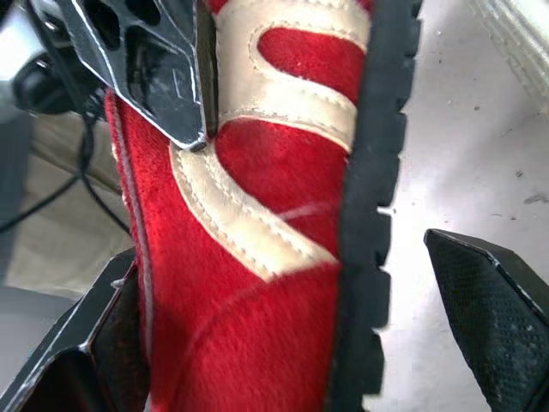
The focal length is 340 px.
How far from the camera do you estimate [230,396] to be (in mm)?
61

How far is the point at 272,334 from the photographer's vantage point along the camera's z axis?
0.061 meters

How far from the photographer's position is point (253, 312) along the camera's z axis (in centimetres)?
6.2

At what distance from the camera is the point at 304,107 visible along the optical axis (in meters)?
0.072

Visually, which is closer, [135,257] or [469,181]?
[135,257]

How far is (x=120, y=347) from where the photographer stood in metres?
0.064

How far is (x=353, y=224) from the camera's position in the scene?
70mm

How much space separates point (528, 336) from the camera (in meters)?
0.060

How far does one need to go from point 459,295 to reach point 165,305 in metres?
0.070

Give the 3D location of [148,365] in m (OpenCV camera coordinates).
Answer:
(-0.026, 0.033, 0.070)

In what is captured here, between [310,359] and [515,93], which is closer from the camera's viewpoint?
[310,359]

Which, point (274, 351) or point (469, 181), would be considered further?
point (469, 181)

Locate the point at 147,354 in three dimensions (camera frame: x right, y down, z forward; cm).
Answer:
(-2.6, 3.0, 6.9)

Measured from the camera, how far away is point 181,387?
0.066m

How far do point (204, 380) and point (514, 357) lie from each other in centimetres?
6.0

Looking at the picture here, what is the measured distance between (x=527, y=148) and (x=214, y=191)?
13.7 centimetres

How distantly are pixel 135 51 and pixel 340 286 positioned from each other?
6.4cm

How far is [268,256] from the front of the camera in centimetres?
6.5

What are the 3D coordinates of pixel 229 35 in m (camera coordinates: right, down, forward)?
(-0.010, -0.040, 0.076)

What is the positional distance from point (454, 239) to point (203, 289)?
6.4 centimetres

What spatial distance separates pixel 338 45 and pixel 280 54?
1.3 cm
